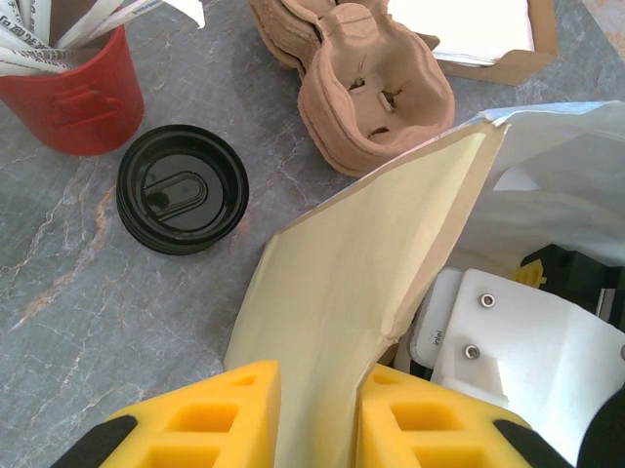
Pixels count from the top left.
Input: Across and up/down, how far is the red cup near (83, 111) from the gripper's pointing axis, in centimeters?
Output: 15 cm to the left; 4 cm up.
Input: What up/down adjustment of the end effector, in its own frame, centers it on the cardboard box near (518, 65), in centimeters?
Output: 6 cm up.
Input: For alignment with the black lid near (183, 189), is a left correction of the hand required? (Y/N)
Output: Y.
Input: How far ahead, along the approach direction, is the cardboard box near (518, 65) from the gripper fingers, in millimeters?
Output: 386 mm.
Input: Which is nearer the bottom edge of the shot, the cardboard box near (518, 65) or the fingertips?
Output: The fingertips.
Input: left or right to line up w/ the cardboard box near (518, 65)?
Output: Right.
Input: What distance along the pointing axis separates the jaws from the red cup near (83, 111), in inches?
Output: 7 in.
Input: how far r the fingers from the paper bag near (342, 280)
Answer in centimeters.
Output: 3 cm.
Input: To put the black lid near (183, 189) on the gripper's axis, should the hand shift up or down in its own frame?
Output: Down.
